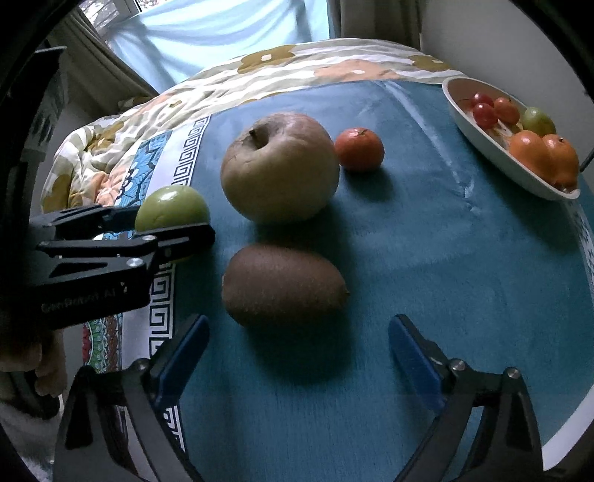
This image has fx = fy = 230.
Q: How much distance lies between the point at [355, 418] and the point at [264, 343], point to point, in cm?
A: 7.1
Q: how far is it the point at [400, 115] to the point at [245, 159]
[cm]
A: 18.1
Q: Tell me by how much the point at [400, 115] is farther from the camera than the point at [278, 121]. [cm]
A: 7.2
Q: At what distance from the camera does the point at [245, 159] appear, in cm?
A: 11.0
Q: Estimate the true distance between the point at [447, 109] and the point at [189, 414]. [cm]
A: 38.2
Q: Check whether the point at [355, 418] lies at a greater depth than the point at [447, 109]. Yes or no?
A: No
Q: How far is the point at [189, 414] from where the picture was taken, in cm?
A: 11.3
